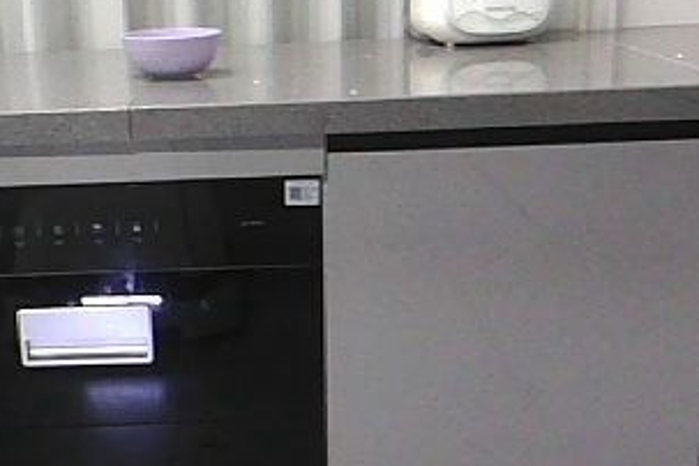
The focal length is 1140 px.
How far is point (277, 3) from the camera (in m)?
1.892
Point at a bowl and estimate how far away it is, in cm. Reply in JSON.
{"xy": [162, 51], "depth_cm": 146.8}
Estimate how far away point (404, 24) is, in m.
1.892
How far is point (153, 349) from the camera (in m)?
1.403
